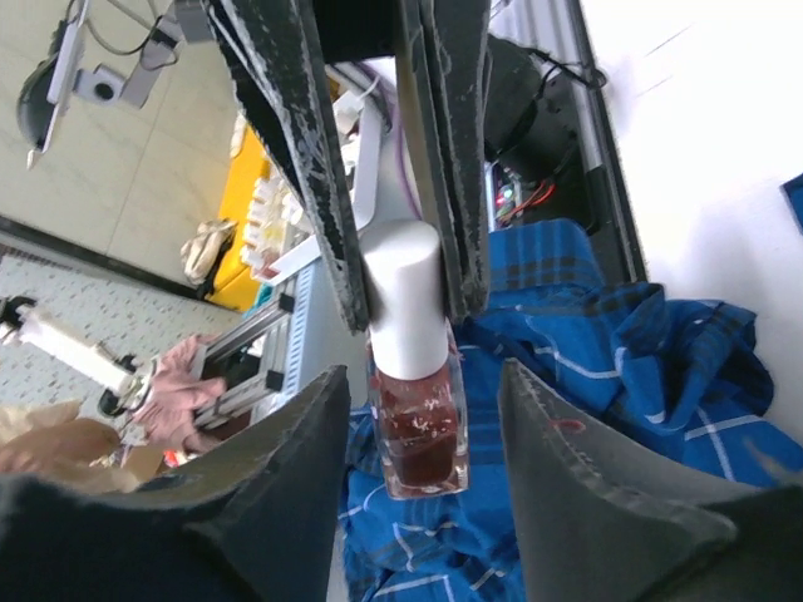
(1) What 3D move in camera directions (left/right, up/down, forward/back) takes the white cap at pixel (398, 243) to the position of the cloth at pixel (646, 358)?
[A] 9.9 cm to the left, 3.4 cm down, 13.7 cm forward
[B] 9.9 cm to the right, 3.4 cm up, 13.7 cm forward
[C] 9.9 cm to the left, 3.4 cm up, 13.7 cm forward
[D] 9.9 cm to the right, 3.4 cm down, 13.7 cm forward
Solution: [D] 9.9 cm to the right, 3.4 cm down, 13.7 cm forward
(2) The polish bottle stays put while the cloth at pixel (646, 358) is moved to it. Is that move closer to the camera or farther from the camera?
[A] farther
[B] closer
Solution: [B] closer
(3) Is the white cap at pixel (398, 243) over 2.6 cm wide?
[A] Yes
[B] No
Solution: [B] No
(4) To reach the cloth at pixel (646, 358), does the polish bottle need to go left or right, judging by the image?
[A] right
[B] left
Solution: [A] right
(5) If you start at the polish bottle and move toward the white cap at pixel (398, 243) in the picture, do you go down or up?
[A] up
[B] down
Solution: [A] up
